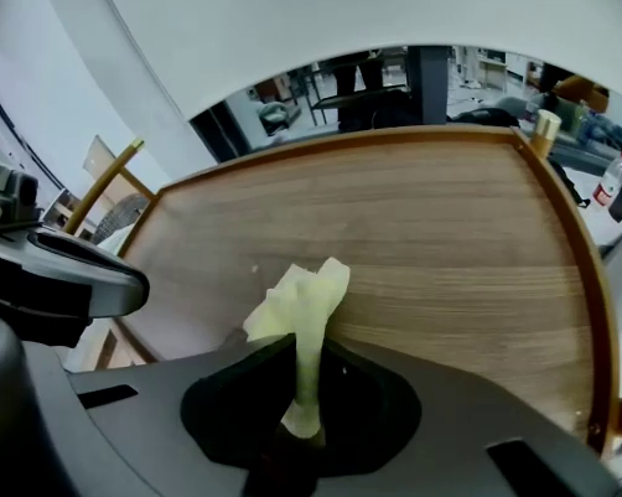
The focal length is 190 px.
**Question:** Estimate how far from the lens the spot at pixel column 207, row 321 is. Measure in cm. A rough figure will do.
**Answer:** Close to 15 cm.

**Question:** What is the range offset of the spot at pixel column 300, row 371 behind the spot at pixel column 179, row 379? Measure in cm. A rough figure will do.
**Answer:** Looks like 5 cm.

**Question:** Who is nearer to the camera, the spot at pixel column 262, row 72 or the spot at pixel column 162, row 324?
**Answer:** the spot at pixel column 162, row 324

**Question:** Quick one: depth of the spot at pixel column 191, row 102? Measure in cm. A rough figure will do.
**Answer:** I'd say 52 cm.

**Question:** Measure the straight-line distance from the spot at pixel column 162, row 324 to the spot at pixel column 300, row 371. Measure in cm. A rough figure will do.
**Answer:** About 18 cm.

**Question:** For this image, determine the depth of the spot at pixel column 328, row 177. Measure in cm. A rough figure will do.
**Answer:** Around 19 cm.

